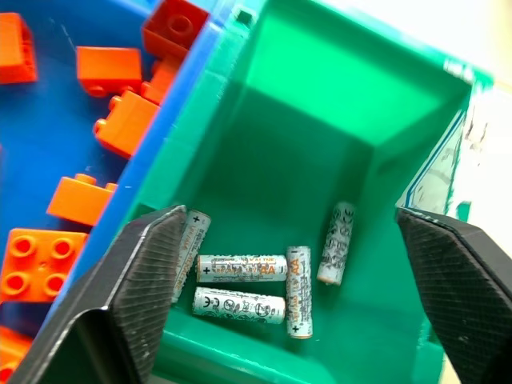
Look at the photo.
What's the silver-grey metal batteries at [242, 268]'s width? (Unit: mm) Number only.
14
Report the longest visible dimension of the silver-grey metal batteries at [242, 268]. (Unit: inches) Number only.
2
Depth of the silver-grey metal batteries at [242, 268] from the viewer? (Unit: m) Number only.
0.17
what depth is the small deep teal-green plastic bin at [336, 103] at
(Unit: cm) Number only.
19
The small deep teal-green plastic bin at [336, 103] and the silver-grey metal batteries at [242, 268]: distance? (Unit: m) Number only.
0.11
